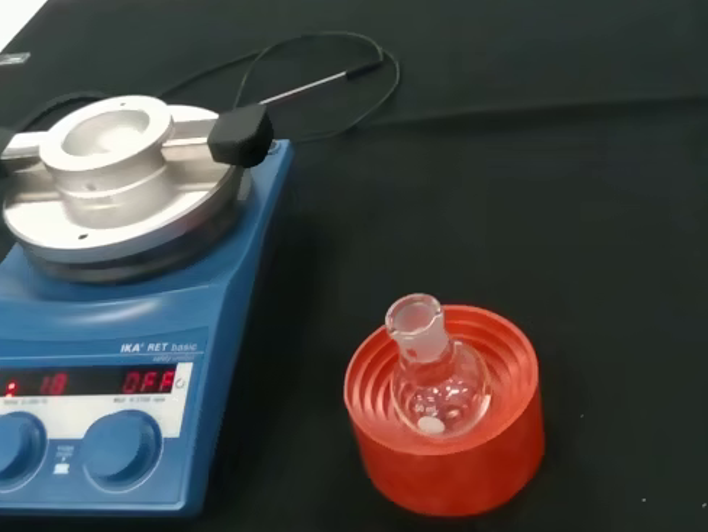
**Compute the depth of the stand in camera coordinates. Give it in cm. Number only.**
39.8

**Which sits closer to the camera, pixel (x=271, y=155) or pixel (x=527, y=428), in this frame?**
pixel (x=527, y=428)

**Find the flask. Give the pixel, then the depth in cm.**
(x=430, y=371), 40.5 cm

